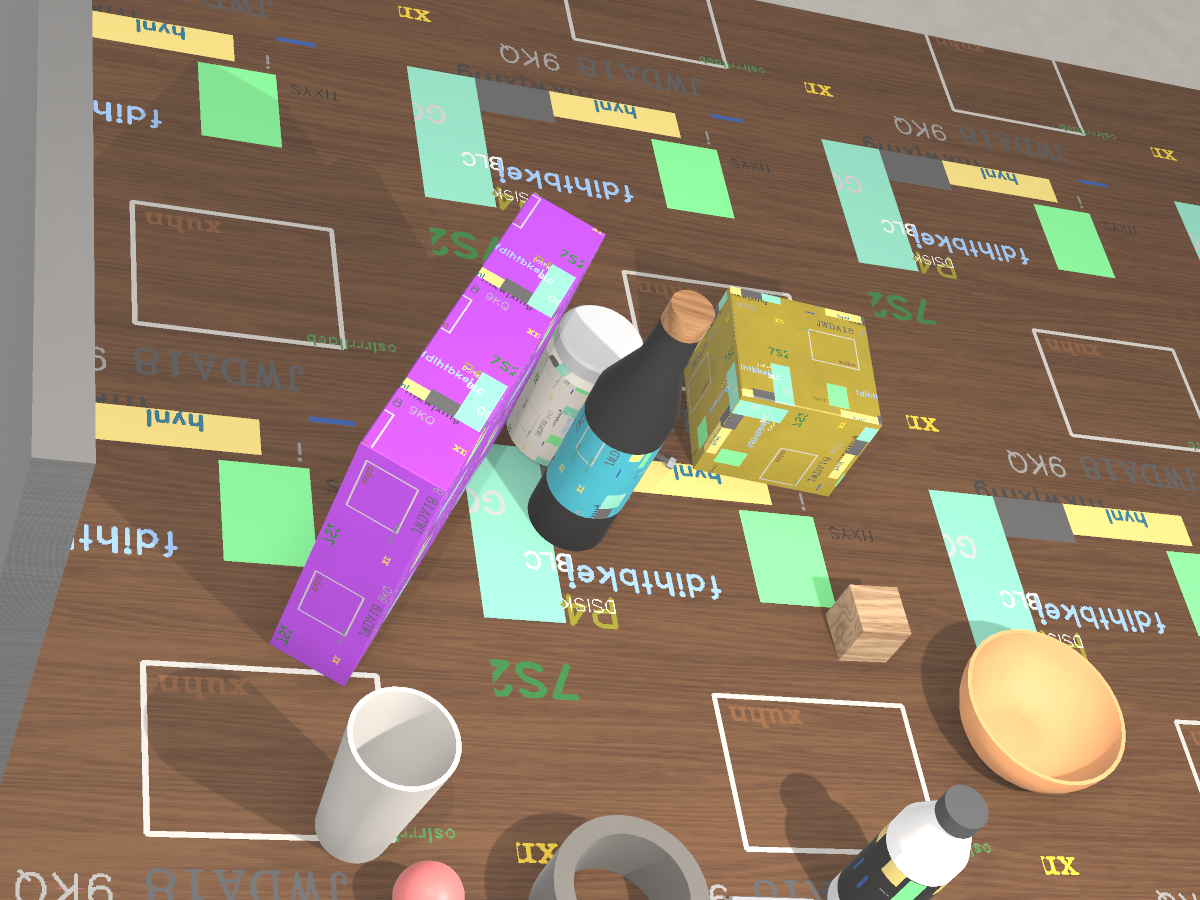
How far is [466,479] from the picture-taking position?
4.373 ft

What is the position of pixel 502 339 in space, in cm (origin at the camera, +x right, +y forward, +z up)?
(-5.9, 121.3, 6.7)

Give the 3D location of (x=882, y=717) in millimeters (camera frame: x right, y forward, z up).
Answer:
(201, 1430, -190)

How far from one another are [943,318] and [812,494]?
10.69 inches

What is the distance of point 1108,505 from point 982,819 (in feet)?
1.659

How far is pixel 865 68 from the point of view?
6.267 ft

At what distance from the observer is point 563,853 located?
121.0cm

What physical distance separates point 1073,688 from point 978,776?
0.107 metres

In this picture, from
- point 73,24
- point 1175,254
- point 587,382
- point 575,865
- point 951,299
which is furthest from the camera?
point 1175,254

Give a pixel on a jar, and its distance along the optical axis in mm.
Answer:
[568,377], 1386 mm

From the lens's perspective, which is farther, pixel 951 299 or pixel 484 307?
pixel 951 299

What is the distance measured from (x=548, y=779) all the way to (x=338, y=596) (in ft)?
0.626

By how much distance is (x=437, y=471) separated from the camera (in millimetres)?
1132

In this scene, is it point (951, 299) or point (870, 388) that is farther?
point (951, 299)

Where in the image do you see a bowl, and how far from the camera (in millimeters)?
(1040, 713), 1479 millimeters

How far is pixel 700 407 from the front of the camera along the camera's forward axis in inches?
59.80

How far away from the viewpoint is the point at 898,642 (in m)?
1.441

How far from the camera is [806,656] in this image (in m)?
1.438

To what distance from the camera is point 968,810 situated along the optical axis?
1222 mm
